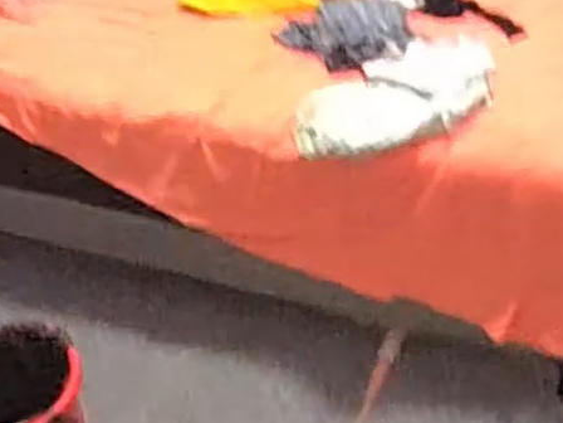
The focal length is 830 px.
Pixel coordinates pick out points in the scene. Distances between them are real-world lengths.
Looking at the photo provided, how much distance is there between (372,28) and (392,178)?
36.1 centimetres

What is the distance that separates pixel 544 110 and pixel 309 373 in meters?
0.727

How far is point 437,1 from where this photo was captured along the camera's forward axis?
6.032 feet

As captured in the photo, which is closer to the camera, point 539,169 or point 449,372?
point 539,169

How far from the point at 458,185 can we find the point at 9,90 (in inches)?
35.84

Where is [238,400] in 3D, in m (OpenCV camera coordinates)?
(-0.086, 0.383, 1.702)

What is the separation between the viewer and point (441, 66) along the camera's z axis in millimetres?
1643

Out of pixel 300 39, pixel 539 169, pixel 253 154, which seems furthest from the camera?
pixel 300 39

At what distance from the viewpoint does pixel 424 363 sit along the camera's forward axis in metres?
1.760

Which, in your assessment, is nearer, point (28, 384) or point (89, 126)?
point (28, 384)

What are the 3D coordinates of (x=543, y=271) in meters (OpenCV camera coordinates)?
(0.472, 0.107, 1.480)

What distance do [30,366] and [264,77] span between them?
71.2cm

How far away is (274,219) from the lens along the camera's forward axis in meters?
1.662

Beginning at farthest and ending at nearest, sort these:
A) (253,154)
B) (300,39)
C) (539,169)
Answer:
(300,39), (253,154), (539,169)

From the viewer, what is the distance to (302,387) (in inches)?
68.17

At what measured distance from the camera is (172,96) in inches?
66.02

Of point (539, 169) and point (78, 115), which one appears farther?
point (78, 115)

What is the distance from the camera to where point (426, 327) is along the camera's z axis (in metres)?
1.823

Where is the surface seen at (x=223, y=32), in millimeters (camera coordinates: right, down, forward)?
(-128, -396, 1833)

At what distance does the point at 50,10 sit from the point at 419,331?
113.7 centimetres

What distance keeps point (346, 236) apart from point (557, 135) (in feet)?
1.447

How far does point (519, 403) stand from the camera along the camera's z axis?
1630 mm

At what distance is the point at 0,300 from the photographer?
2.022 meters
